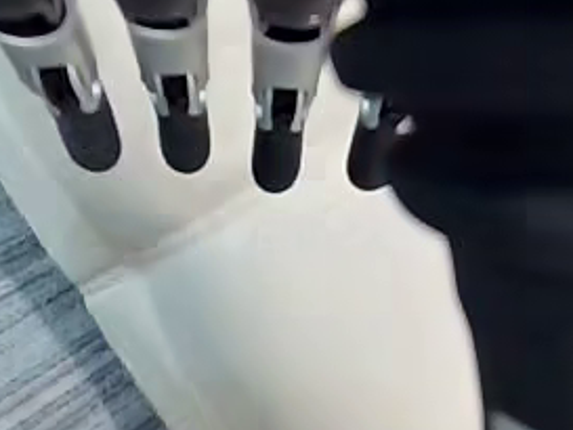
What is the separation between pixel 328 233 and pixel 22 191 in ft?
0.938

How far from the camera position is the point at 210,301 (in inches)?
13.38

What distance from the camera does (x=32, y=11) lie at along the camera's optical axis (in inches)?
4.81

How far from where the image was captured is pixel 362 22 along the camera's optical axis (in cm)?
6.4

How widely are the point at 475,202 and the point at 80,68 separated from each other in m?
0.114

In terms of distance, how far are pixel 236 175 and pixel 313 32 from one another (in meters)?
0.186

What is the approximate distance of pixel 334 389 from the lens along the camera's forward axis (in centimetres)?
31.8

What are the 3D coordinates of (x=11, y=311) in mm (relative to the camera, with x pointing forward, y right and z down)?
(597, -266, 93)

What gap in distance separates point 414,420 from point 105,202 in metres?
0.213

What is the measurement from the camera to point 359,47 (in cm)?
6.3

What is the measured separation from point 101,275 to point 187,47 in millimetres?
329

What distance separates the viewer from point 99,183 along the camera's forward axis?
36.5 centimetres

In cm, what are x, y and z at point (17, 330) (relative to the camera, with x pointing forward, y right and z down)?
(59.6, -26.0, 11.2)

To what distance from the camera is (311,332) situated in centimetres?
31.4

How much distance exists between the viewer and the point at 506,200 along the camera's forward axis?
0.056 m

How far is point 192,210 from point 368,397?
0.429 feet

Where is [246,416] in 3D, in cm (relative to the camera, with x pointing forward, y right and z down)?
(37.7, -2.5, 12.4)

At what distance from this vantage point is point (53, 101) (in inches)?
6.18
